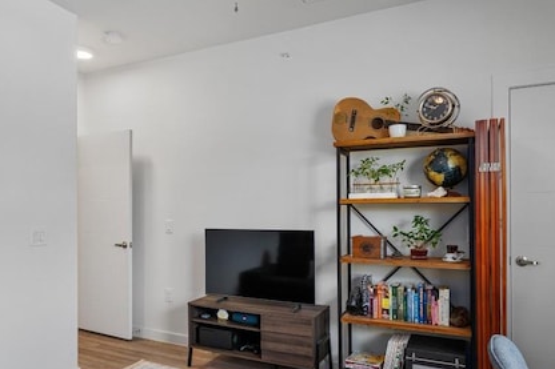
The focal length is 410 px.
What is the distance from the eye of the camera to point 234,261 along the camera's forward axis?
3.34 meters

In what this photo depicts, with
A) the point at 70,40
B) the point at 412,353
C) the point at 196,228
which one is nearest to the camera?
the point at 412,353

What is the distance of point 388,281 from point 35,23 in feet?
10.1

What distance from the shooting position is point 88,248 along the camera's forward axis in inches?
160

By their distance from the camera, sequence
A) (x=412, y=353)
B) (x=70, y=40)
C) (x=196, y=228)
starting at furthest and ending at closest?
(x=196, y=228)
(x=70, y=40)
(x=412, y=353)

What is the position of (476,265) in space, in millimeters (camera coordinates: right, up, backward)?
(1166, -484, -2427)

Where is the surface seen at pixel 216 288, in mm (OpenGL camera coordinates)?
(-518, -887, -3395)

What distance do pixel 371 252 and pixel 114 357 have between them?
2.38m

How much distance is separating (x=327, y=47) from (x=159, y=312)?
2.85 meters

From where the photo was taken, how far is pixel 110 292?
3.89 metres

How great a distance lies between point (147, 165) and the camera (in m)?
4.06

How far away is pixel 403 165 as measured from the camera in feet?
9.91

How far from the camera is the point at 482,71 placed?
292cm

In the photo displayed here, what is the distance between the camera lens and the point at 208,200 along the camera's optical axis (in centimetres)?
374

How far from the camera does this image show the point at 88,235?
4.08m

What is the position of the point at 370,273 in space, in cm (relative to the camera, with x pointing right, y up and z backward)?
(69, -68, -306)

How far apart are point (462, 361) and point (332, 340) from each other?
0.99m

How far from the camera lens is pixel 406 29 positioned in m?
3.14

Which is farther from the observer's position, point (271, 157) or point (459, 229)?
point (271, 157)

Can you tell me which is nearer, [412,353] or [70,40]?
[412,353]

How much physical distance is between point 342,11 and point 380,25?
31 cm

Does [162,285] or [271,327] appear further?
[162,285]

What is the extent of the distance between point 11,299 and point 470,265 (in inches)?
115
